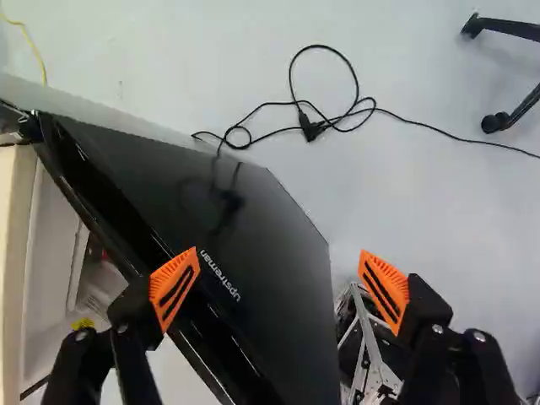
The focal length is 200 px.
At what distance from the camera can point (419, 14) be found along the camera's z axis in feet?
2.523

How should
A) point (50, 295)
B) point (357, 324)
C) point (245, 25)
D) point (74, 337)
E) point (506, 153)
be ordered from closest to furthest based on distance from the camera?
1. point (74, 337)
2. point (50, 295)
3. point (357, 324)
4. point (506, 153)
5. point (245, 25)

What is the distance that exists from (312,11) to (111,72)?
1096mm

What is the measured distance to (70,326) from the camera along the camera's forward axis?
41.0cm

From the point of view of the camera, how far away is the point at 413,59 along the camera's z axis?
0.795 meters

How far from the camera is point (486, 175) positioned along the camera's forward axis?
793 millimetres

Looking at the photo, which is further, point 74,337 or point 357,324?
point 357,324

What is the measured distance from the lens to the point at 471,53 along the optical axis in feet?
2.458

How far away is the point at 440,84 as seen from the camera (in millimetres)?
786

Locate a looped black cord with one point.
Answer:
(413, 122)

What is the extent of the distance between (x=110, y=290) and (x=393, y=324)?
0.671m

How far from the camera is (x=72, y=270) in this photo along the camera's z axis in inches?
14.55

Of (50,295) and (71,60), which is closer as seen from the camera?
(50,295)

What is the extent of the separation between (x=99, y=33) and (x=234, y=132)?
0.998 metres

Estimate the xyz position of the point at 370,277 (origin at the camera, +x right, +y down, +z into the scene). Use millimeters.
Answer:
(73, 53, 158)

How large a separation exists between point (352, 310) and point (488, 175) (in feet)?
2.547

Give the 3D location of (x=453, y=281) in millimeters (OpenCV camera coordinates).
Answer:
(763, 310, 860)

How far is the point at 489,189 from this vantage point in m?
0.795
